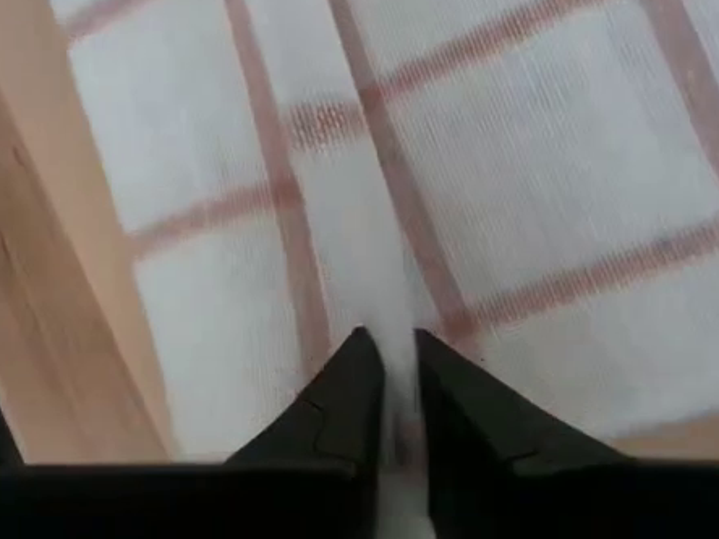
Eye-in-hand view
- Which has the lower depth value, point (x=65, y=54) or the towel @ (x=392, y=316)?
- I'd say the towel @ (x=392, y=316).
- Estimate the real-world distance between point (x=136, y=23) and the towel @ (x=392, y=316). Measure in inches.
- Estimated: 4.2 inches.
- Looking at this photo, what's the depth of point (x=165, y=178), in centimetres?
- 14.3 centimetres.
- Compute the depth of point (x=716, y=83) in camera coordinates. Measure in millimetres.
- Close to 109 millimetres.
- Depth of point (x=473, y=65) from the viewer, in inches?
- About 4.8 inches from the camera.
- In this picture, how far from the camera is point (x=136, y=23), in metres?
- It's roughly 0.143 metres from the lens.
